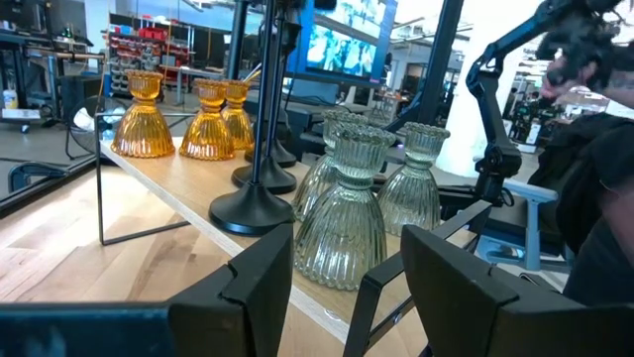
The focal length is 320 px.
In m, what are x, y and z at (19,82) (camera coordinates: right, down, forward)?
(-3.143, -1.032, 3.321)

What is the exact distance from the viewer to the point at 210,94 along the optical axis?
45.9 centimetres

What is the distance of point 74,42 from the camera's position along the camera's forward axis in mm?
3455

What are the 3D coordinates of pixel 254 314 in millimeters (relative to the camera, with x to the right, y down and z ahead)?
(-13, 26, 63)

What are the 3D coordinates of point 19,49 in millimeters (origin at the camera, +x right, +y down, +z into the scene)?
(-3125, -1376, 3306)

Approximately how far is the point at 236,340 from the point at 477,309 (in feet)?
0.155

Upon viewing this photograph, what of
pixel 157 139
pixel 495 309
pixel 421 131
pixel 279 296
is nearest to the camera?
pixel 495 309

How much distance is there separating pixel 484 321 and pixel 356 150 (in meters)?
0.165

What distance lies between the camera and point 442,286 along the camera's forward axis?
78mm

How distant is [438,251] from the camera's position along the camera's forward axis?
0.271ft

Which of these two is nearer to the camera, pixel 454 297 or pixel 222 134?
pixel 454 297

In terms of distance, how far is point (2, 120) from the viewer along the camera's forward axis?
9.435 feet

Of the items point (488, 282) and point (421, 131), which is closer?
point (488, 282)

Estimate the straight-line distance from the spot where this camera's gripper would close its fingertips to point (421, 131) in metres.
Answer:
0.198

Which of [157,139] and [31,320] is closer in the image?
[31,320]

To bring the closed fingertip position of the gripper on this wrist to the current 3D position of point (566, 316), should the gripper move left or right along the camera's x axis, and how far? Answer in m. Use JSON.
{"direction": "right", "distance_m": 0.024}

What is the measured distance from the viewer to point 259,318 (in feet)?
0.220

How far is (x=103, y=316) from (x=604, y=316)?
59 mm

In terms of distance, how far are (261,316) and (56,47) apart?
460.8 cm

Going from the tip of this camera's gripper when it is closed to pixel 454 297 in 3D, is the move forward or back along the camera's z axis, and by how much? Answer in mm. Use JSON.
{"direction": "back", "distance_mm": 37}

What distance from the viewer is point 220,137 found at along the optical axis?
47.3 centimetres

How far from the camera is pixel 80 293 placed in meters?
0.404

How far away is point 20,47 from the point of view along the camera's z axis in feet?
10.845

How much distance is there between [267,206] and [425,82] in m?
0.590

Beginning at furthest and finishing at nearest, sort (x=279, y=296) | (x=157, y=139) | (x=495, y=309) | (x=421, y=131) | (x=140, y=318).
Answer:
(x=157, y=139)
(x=421, y=131)
(x=279, y=296)
(x=495, y=309)
(x=140, y=318)

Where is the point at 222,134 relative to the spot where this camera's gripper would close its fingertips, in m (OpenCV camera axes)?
(-0.155, -0.089, 0.367)
